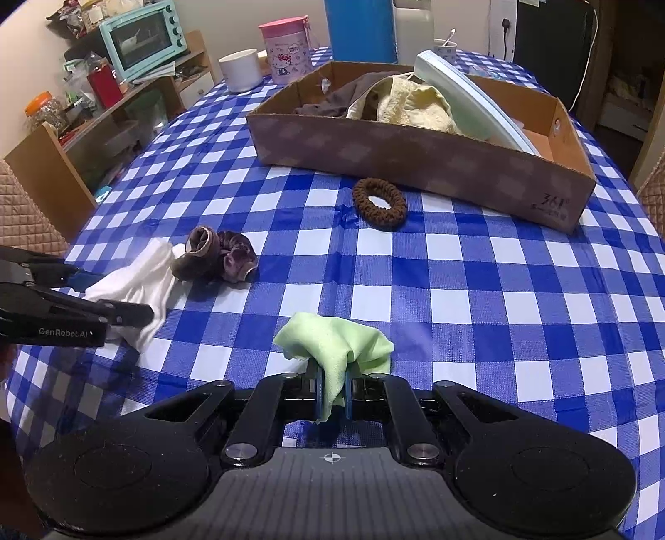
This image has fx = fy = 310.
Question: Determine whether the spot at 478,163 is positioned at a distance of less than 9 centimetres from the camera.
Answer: no

